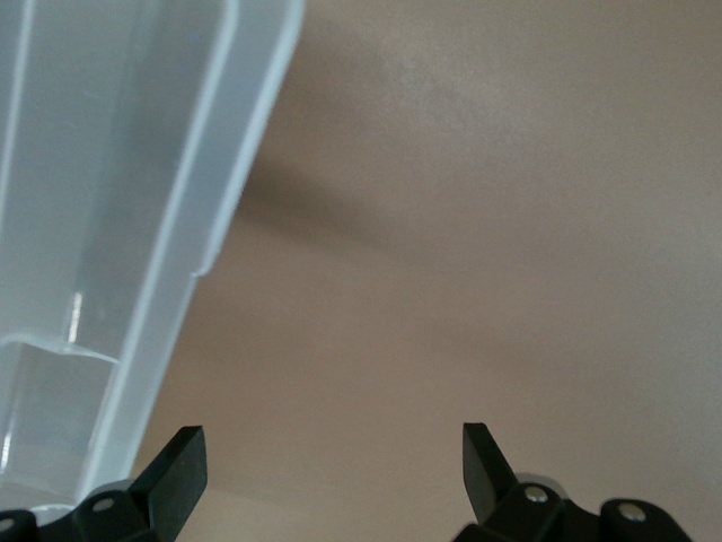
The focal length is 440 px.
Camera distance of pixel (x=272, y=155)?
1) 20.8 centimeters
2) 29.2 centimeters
2) 29.2 centimeters
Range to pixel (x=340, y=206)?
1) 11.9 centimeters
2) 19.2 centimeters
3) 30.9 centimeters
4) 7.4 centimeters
3) 30.9 centimeters
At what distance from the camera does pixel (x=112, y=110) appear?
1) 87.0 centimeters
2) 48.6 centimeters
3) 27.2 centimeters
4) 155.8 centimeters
3) 27.2 centimeters
